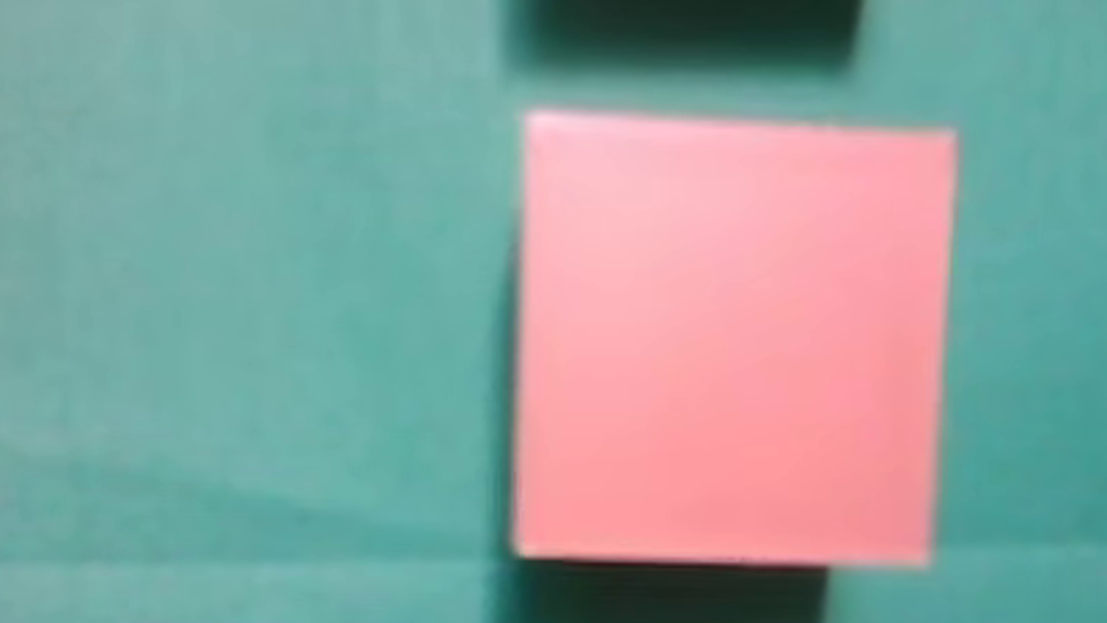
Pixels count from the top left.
The real width of the cube at (x=734, y=281) is roughly three centimetres.
